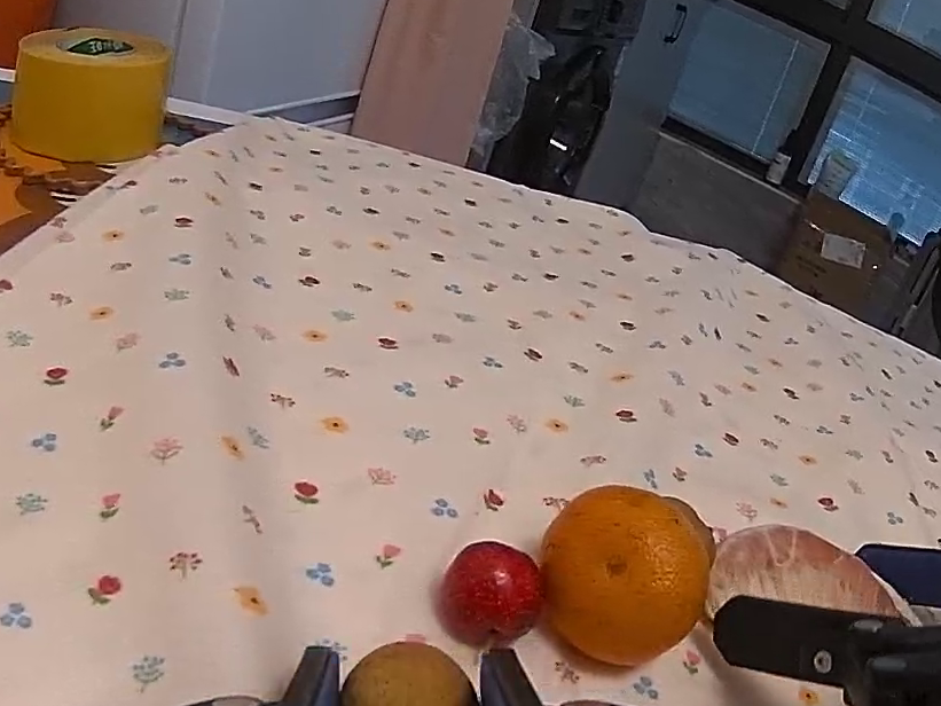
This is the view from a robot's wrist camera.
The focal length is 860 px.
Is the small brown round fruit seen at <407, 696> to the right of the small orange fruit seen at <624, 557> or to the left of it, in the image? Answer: left
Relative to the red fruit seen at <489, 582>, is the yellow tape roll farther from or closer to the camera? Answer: farther
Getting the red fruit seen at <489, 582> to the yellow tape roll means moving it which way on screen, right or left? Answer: left
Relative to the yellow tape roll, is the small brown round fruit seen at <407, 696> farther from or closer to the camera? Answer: closer
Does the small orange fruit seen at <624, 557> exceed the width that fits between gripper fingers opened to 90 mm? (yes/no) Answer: no
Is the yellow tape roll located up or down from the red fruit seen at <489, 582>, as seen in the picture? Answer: up
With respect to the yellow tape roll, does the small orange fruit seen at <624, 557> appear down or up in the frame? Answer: down
